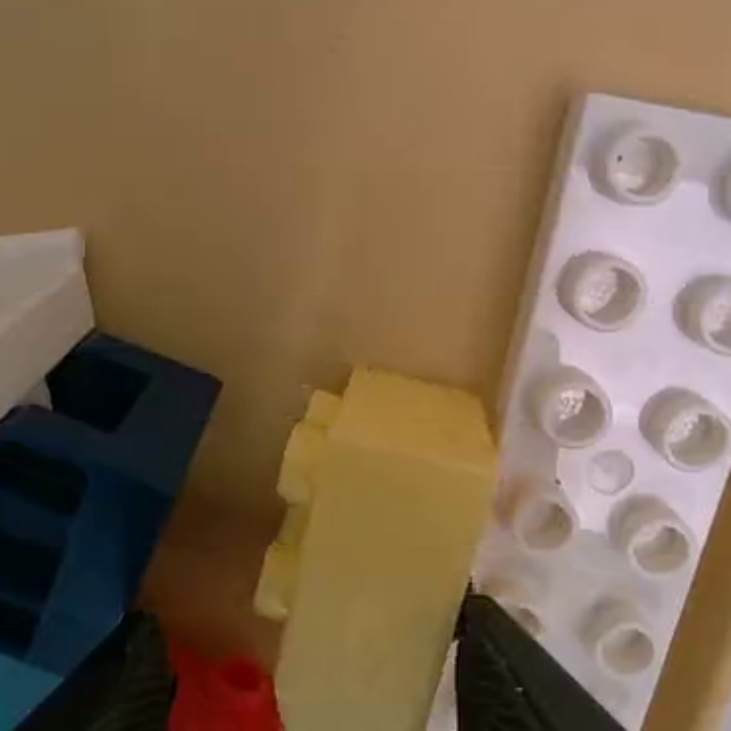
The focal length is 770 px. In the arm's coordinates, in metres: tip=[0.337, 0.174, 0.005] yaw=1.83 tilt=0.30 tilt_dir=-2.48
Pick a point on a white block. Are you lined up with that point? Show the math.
White block: at (652, 346)
Where the gripper would land: (311, 642)
Gap right in the image ≈ 0.044 m
Gap up in the image ≈ 0.035 m
Image right, in the arm's axes = (cos(yaw), sin(yaw)) = (cos(1.83), sin(1.83)) = (-0.256, 0.967)
Image up, in the arm's axes = (-sin(yaw), cos(yaw)) = (-0.967, -0.256)
Move = gap right * image right + gap up * image up = 0.044 * (-0.256, 0.967) + 0.035 * (-0.967, -0.256) = (-0.045, 0.034) m
Target = tip + move = (0.337, 0.174) + (-0.045, 0.034) = (0.292, 0.208) m
Length of the move = sqrt((-0.045)^2 + 0.034^2) = 0.056 m
Lined up (within 0.02 m)? 0.056 >= 0.02, so no
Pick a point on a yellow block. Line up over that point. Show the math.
Yellow block: at (394, 546)
Where the gripper would land: (311, 642)
Gap right in the image ≈ 0.010 m
Gap up in the image ≈ 0.014 m
Image right, in the arm's axes = (cos(yaw), sin(yaw)) = (cos(1.83), sin(1.83)) = (-0.256, 0.967)
Image up, in the arm's axes = (-sin(yaw), cos(yaw)) = (-0.967, -0.256)
Move = gap right * image right + gap up * image up = 0.010 * (-0.256, 0.967) + 0.014 * (-0.967, -0.256) = (-0.016, 0.006) m
Target = tip + move = (0.337, 0.174) + (-0.016, 0.006) = (0.321, 0.180) m
Length of the move = sqrt((-0.016)^2 + 0.006^2) = 0.017 m
Lined up to begin with (within 0.02 m)? 0.017 < 0.02, so yes
